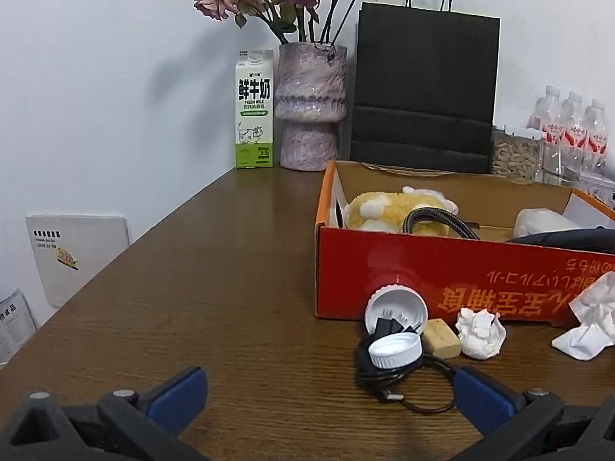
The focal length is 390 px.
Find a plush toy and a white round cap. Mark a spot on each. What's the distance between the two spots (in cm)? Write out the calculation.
Plush toy: at (364, 208), depth ~ 36.6 cm
White round cap: at (393, 351), depth ~ 21.0 cm
Offset across the image ~ 10.5 cm
Depth offset = 36.6 - 21.0 = 15.6 cm
Distance = sqrt(offset across the image**2 + depth offset**2) = sqrt(10.5**2 + 15.6**2) = 18.8 cm
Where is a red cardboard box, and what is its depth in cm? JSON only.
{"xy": [515, 281], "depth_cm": 25.5}
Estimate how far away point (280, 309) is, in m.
0.296
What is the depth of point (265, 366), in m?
0.237
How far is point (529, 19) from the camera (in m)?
0.609
